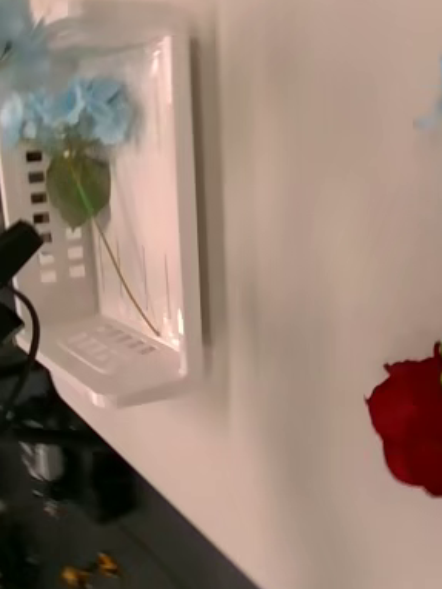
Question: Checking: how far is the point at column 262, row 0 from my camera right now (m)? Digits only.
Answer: 0.465

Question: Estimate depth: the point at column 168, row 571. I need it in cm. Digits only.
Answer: 259.0

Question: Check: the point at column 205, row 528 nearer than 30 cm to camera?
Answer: No.

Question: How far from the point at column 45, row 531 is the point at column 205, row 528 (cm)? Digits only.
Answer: 364.0

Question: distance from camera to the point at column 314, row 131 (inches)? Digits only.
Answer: 17.8

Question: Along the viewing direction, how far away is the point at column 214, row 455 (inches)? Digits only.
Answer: 26.0

